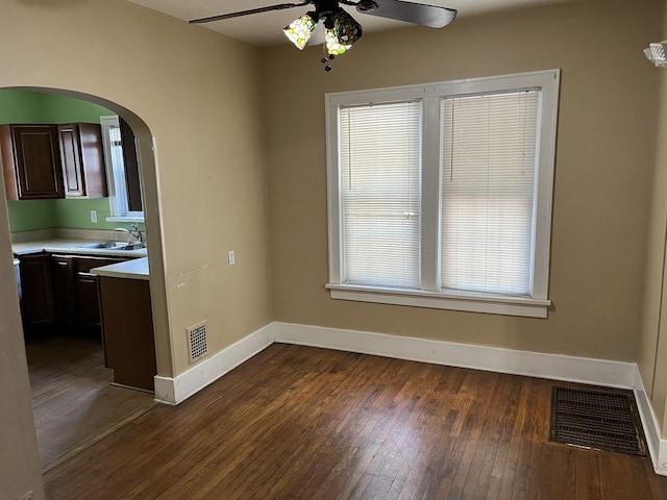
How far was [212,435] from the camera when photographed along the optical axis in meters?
2.92

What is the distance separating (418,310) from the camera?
3.92 meters

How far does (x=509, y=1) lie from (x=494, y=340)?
237 centimetres

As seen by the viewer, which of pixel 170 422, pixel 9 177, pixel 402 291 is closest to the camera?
pixel 170 422

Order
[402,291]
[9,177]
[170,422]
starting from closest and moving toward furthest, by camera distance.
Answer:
[170,422] → [402,291] → [9,177]

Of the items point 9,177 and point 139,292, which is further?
point 9,177

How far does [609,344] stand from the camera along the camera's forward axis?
3.37 metres

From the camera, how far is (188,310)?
11.3ft

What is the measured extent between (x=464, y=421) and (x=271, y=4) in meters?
2.87

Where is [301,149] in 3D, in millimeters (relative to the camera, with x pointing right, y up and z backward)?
(-272, 861, -4113)

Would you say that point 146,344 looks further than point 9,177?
No

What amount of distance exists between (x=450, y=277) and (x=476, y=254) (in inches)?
11.1

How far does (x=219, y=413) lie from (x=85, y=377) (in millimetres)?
1332

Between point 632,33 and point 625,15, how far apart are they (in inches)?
4.9

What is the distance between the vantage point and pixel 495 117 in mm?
3459

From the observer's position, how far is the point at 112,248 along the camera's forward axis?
15.5 feet

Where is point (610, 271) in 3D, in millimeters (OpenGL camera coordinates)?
(1893, -146, -3289)

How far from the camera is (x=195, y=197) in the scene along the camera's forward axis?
136 inches

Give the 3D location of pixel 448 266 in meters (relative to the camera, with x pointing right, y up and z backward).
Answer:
(0.91, -0.13, -3.80)

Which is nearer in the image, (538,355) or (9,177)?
(538,355)

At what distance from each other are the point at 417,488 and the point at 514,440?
76cm

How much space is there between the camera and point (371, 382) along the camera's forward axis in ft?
11.8

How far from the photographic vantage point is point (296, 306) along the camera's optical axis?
4.39m
